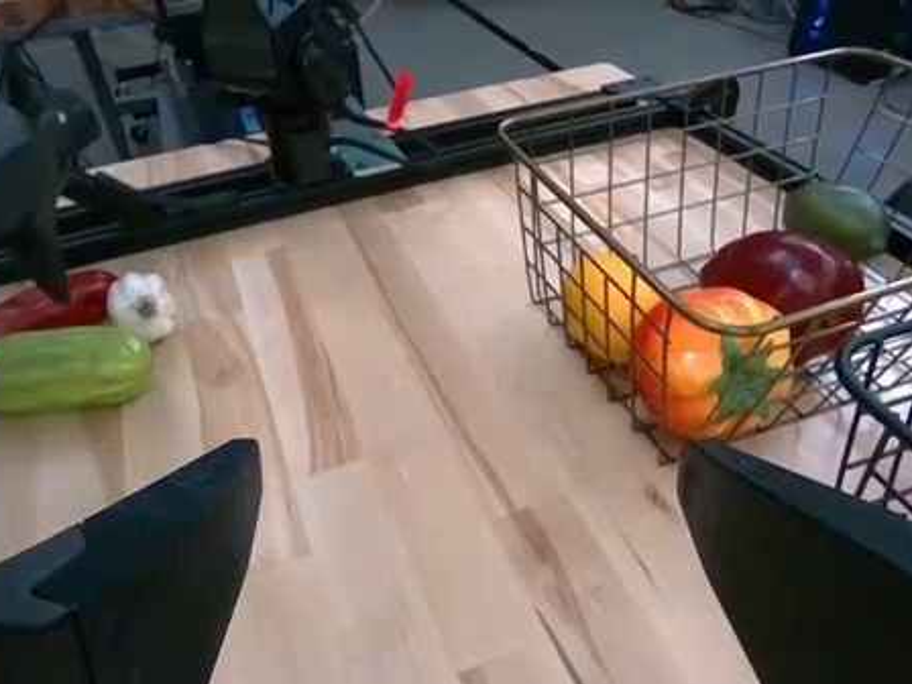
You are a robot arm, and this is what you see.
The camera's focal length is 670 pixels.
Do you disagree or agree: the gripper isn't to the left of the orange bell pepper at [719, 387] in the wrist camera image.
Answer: disagree
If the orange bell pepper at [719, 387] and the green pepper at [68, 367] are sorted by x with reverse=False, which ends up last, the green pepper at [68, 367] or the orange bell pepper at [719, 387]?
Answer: the orange bell pepper
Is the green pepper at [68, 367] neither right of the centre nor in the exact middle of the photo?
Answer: yes
